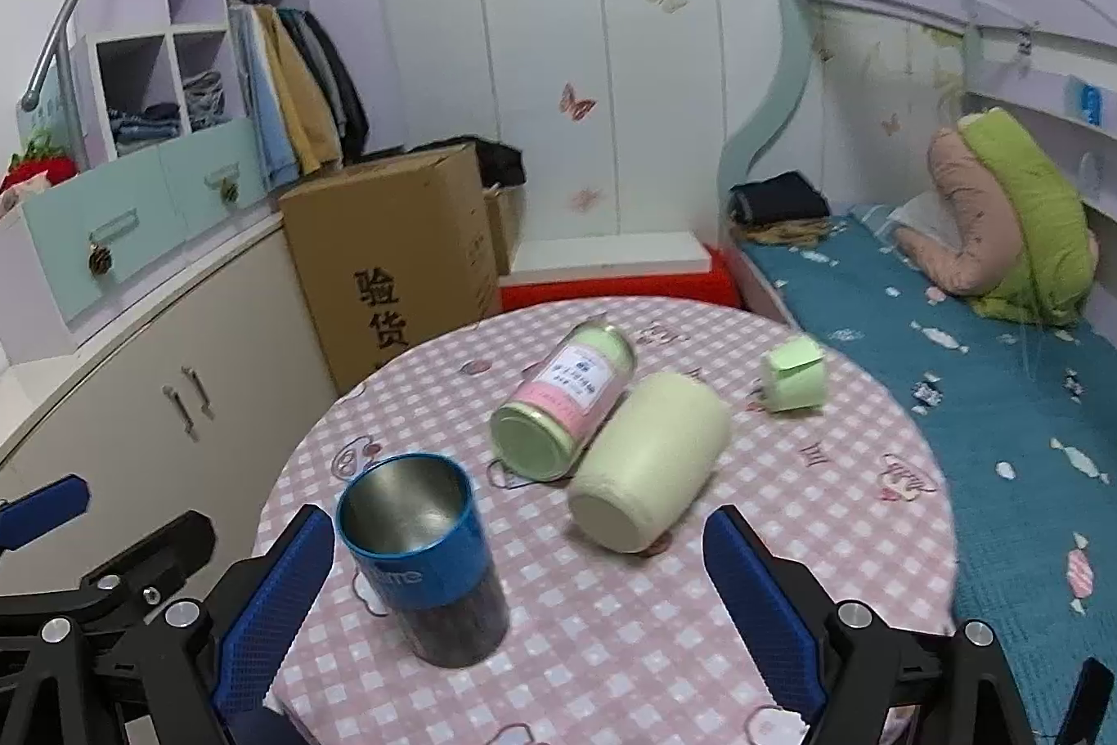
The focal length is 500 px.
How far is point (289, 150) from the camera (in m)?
1.16
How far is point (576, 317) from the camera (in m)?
0.59
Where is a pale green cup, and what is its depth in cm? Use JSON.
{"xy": [645, 472], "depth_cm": 27.9}
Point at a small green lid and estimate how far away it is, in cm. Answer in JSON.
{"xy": [792, 374], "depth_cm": 36.1}
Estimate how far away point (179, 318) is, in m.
0.81
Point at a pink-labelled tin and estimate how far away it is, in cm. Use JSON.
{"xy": [567, 402], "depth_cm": 35.4}
